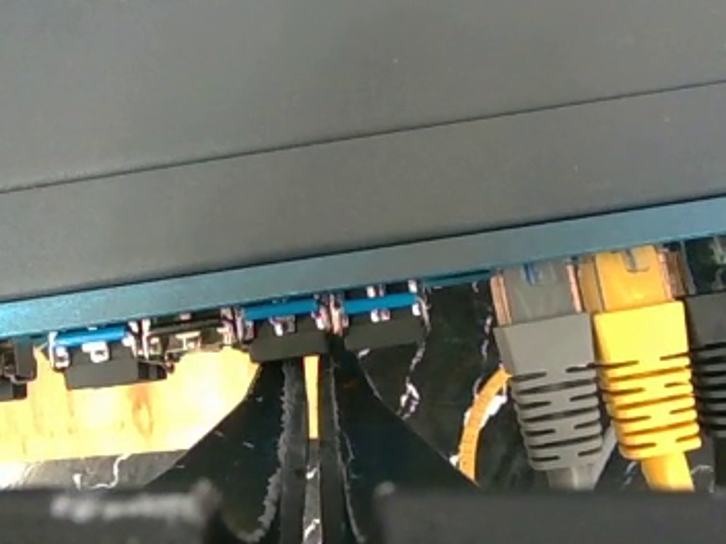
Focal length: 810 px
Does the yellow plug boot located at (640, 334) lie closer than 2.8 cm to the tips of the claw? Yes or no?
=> No
